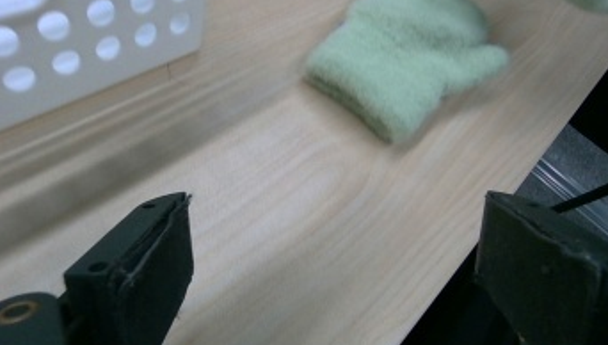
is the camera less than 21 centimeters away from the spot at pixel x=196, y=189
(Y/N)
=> Y
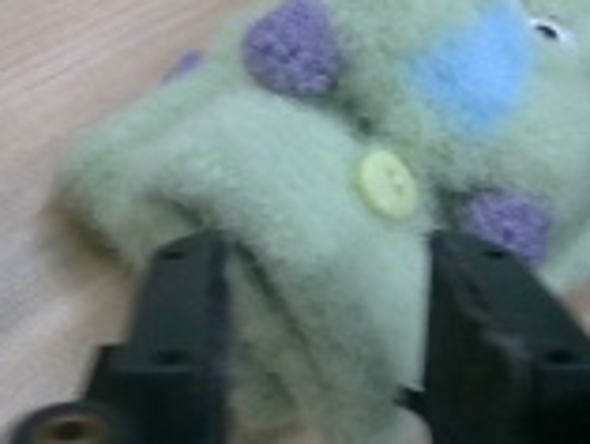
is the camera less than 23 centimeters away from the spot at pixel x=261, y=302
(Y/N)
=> Y
